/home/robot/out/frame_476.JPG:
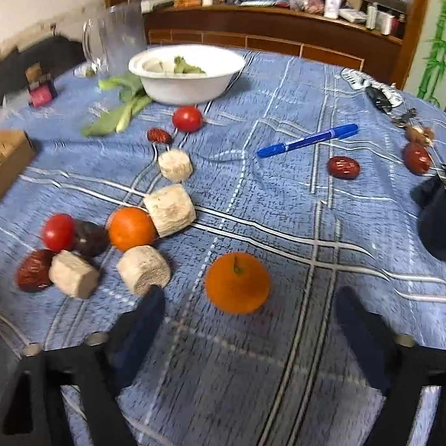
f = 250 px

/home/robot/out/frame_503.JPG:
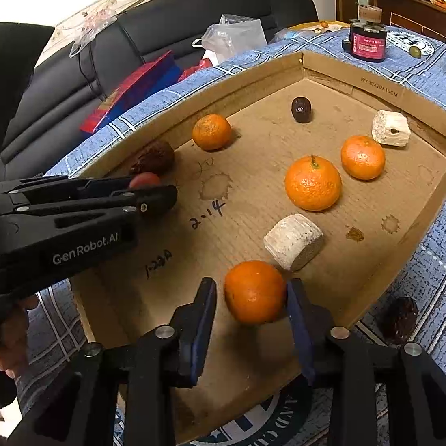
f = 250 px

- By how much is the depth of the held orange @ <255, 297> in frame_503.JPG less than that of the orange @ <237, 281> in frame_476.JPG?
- 3.0 centimeters
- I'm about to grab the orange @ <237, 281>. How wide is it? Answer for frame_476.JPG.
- Around 3.7 centimeters
